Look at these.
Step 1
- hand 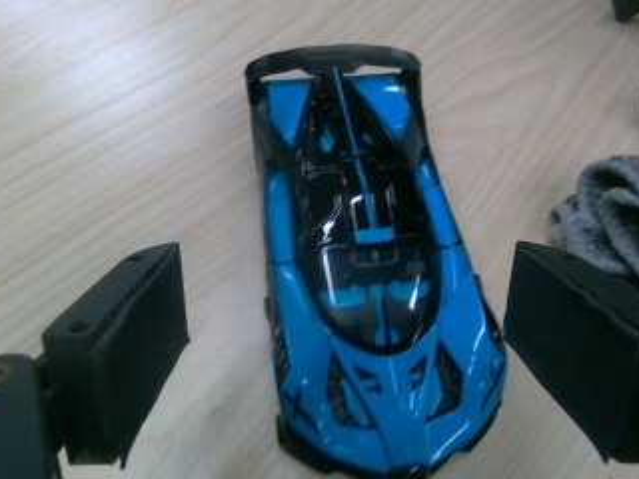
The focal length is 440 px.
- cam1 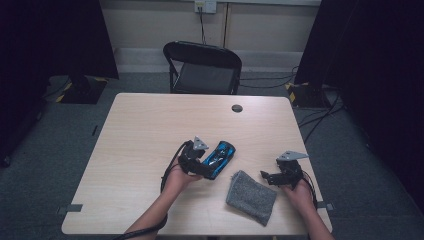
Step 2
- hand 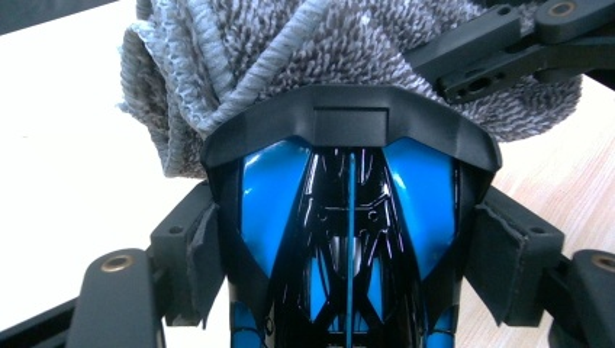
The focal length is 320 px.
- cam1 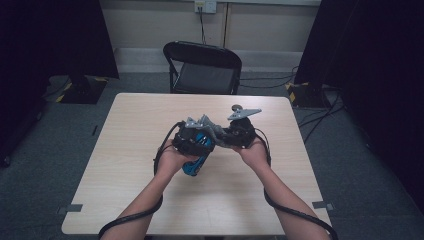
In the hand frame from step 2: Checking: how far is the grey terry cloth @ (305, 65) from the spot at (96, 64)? 281 mm
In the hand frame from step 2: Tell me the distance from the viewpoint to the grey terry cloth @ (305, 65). 84 mm
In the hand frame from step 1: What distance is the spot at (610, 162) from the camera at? 156 mm
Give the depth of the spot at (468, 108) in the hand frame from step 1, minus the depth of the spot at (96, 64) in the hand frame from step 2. -73 mm
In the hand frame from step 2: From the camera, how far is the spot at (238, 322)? 78 mm
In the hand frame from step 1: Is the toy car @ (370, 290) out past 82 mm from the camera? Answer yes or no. Yes
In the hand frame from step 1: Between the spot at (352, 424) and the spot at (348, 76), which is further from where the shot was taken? The spot at (348, 76)
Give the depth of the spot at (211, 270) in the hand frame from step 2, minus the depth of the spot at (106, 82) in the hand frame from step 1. -127 mm
